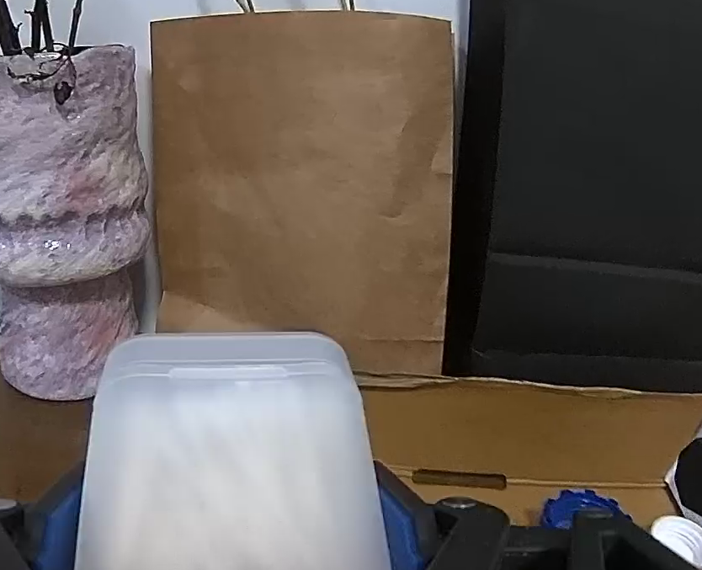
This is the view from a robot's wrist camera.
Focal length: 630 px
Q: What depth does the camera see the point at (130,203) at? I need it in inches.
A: I'd estimate 15.2 inches.
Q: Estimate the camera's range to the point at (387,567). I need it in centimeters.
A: Approximately 10.9 centimeters.
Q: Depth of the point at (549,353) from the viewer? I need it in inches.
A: I'd say 15.6 inches.
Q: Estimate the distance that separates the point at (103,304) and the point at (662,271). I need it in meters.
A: Approximately 0.376 meters.
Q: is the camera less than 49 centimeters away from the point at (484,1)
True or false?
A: True.
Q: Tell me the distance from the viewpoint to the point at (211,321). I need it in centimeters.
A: Depth: 43.5 centimeters.
